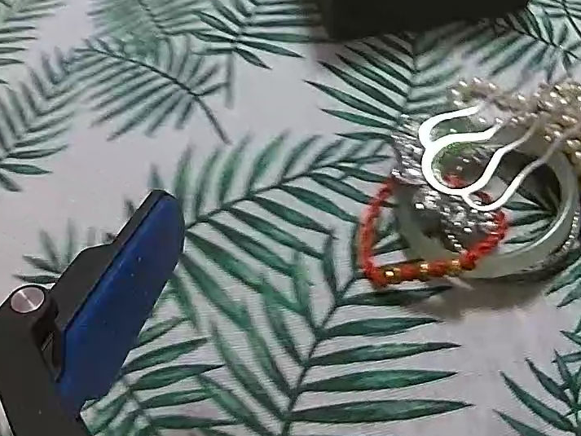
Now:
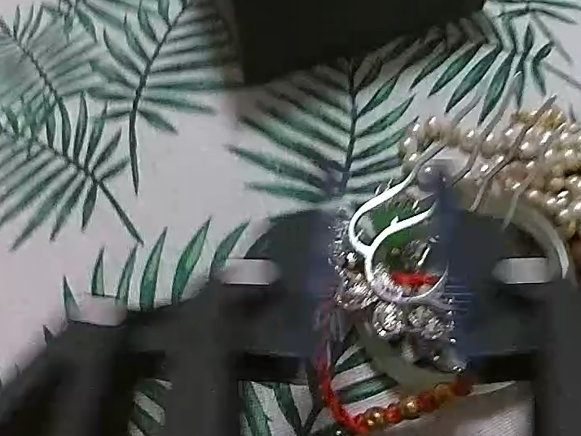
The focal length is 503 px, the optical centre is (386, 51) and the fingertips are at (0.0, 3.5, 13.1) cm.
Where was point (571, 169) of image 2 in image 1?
out of view
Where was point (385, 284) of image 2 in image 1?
[433, 175]
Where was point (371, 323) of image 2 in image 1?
[415, 205]
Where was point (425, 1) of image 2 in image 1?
out of view
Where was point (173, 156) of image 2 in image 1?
[263, 84]
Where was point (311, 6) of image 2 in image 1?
out of view
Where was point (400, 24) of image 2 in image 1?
[459, 11]
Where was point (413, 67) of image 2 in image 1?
[465, 43]
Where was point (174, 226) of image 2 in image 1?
[257, 133]
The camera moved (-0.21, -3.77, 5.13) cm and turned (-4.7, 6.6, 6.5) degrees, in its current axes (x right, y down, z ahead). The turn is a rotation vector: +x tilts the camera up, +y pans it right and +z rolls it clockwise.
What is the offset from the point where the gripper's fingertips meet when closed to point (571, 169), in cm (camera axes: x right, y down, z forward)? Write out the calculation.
Same point in image 1: out of view, so can't triangulate
Depth by eye ≈ 17.3 cm
Right of the camera ≈ 6.8 cm
Down from the camera ≈ 4.4 cm
From the fingertips = (right, down, depth) - fingertips = (6.8, 4.4, 17.3) - (0.0, 3.5, 13.1) = (6.8, 0.9, 4.2) cm
Is that point where the fingertips would close? no
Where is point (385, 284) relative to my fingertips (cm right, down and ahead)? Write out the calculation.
Same point in image 1: (433, 175)
Lens distortion: too large to triangulate
Depth by eye ≈ 14.3 cm
Right of the camera ≈ 0.0 cm
Down from the camera ≈ 7.2 cm
From the fingertips = (right, down, depth) - fingertips = (0.0, 7.2, 14.3) - (0.0, 3.5, 13.1) = (0.0, 3.7, 1.2) cm
Is that point where the fingertips would close? no
